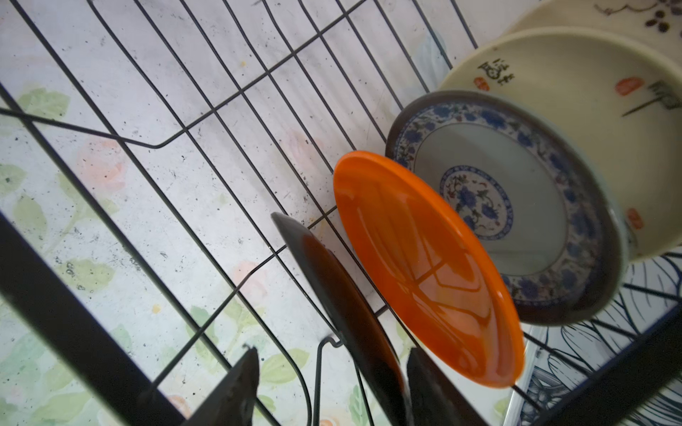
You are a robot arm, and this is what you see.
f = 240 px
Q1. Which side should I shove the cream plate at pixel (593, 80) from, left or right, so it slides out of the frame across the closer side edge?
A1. left

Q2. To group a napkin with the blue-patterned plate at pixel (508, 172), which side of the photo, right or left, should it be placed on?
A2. right

